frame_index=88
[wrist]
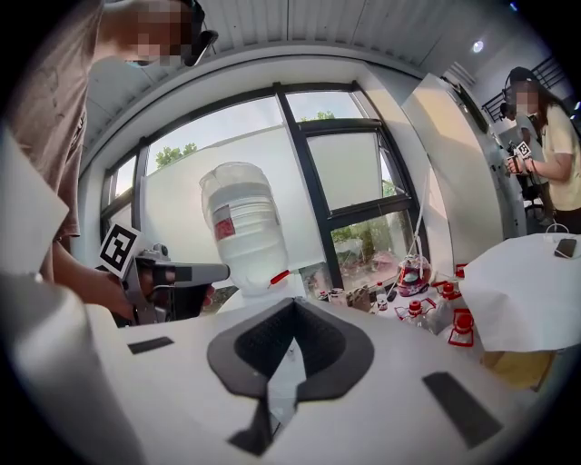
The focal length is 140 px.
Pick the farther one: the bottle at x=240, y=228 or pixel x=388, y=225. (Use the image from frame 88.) Pixel x=388, y=225.
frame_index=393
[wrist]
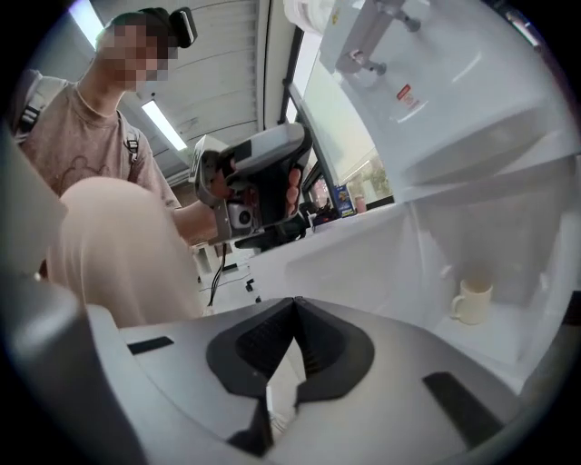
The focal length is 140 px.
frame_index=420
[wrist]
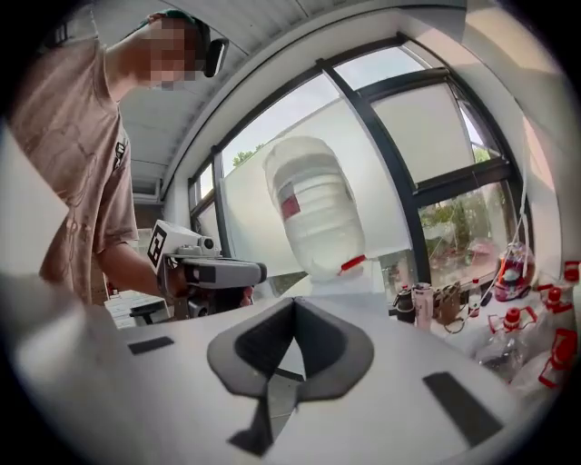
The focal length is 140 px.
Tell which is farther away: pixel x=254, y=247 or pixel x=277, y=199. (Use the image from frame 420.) Pixel x=254, y=247.
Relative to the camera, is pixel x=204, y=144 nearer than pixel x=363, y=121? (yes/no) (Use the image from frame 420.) No.
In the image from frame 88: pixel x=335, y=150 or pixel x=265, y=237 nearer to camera Pixel x=265, y=237.
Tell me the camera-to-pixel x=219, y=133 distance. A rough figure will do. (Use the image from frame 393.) Approximately 239 centimetres.
